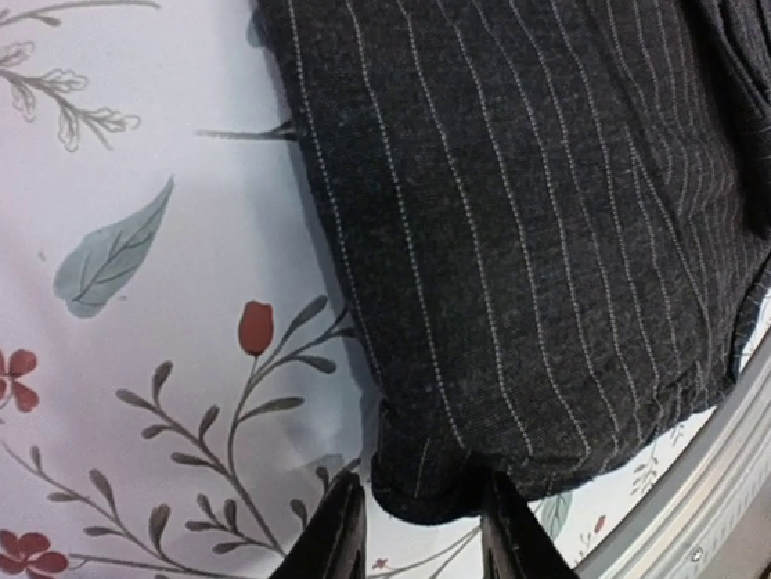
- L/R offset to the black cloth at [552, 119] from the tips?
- From here, 1.2 inches right.
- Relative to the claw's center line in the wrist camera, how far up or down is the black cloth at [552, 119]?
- Offset is 2.7 inches up.
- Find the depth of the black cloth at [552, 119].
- Roughly 4.2 inches from the viewpoint.
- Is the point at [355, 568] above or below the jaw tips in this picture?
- The point at [355, 568] appears below the jaw tips in the picture.
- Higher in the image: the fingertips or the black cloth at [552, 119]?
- In the image, the black cloth at [552, 119] appears higher than the fingertips.
